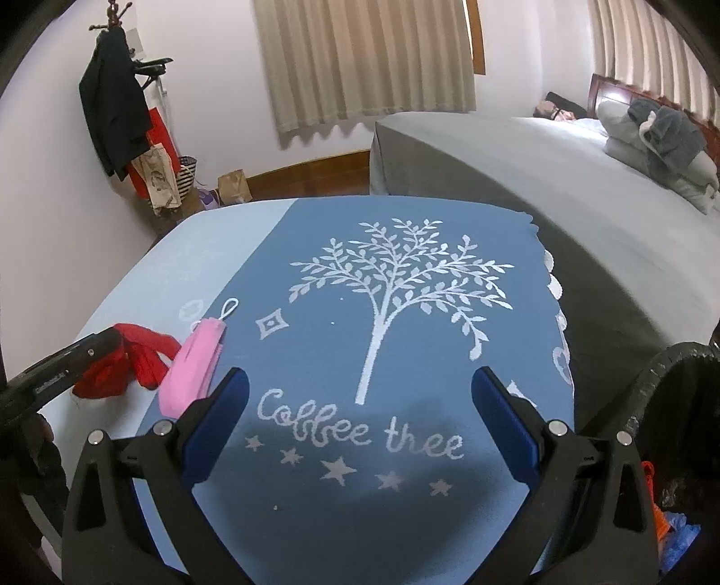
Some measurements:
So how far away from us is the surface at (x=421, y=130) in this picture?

983 mm or so.

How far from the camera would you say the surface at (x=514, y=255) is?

It's roughly 247 mm from the lens.

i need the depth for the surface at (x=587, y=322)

Approximately 367 mm.

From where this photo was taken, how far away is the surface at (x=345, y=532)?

Approximately 104 mm.

